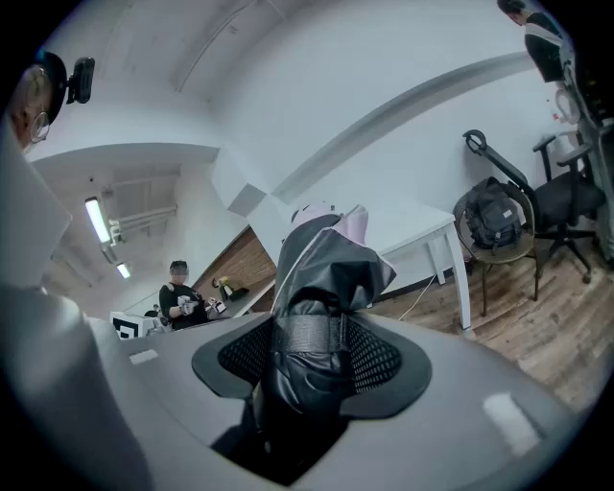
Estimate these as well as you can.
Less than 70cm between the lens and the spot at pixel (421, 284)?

no

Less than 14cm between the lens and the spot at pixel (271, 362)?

yes

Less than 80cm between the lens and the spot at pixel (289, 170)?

no

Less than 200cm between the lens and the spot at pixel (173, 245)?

no

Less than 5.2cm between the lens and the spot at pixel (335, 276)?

no

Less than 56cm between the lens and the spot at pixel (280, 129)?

no

